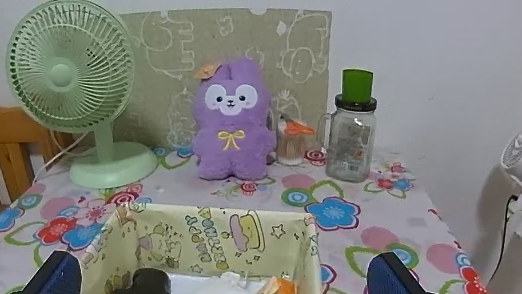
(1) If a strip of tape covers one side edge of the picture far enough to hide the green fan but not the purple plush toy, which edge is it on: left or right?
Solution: left
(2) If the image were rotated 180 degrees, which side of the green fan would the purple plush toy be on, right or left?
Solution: left
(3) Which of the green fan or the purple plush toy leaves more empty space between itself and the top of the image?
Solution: the purple plush toy
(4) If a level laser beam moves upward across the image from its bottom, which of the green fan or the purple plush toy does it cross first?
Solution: the purple plush toy
